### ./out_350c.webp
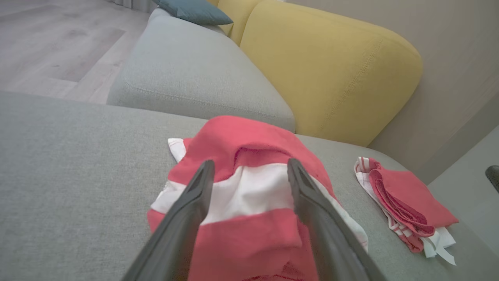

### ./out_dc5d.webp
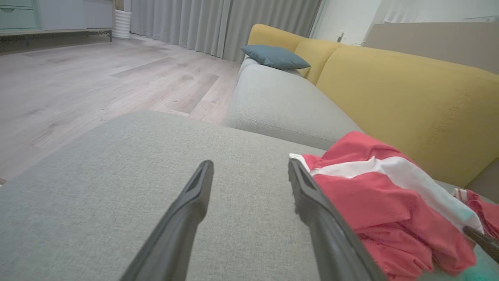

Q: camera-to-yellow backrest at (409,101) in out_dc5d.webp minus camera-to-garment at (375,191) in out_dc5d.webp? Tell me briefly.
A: 46.7 centimeters farther.
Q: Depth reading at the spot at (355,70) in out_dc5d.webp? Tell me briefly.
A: Roughly 104.7 centimeters.
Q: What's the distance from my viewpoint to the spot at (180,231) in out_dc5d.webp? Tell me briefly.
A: The depth is 6.8 centimeters.
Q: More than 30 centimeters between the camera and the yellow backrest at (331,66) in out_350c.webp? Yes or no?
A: yes
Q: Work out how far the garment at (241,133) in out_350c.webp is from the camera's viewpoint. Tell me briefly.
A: Around 11.7 centimeters.
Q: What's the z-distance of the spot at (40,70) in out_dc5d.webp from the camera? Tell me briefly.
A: Around 122.2 centimeters.
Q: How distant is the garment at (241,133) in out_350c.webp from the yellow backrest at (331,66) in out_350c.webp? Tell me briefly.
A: I get 61.1 centimeters.
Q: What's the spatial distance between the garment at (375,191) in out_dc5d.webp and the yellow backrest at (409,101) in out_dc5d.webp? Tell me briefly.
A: roughly 67.4 centimeters
